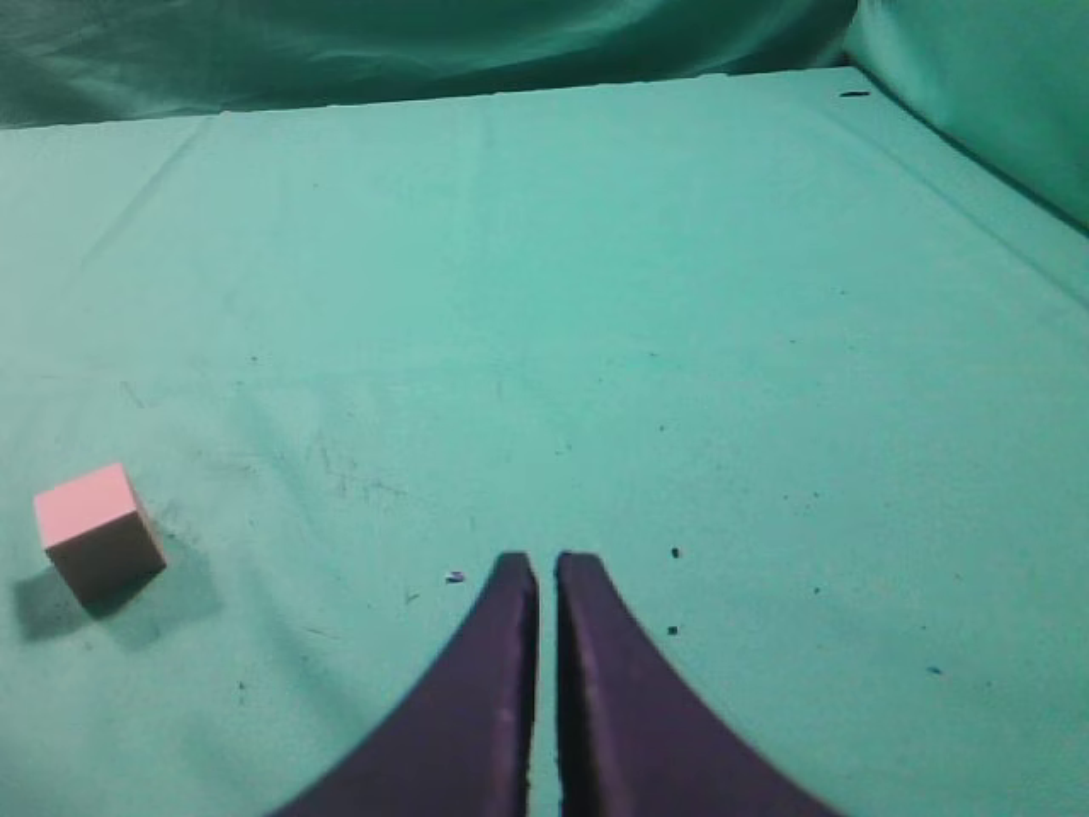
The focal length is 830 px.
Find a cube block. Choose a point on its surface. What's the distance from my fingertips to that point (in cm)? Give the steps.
Where the fingertips would meet: at (540, 552), depth ≈ 12.1 cm
Cube block: at (99, 540), depth ≈ 27.7 cm
Ahead = object depth − fingertip depth = 27.7 − 12.1 = 15.6 cm
Right of the fingertips ≈ -14.6 cm
Down from the fingertips ≈ 2.8 cm
Straight-line distance = √(ahead² + right² + down²) = √(15.6² + (-14.6)² + 2.8²) = 21.5 cm
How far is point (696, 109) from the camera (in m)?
0.55
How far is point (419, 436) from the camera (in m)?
0.33
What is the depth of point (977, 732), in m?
0.22
